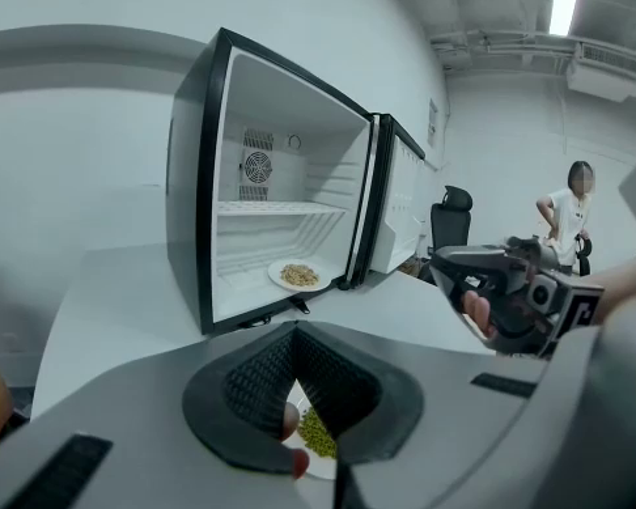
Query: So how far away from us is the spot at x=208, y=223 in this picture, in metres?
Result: about 0.238 m
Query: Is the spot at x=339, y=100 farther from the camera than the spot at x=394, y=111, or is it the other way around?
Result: the spot at x=394, y=111
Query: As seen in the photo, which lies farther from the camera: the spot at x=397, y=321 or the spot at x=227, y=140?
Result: the spot at x=397, y=321
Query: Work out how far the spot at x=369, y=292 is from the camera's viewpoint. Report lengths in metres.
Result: about 0.604 m
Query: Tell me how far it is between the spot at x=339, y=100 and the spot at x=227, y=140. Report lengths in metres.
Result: about 0.275 m
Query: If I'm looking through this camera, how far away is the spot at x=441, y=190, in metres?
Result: about 2.766 m
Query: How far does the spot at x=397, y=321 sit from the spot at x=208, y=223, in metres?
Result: about 0.478 m
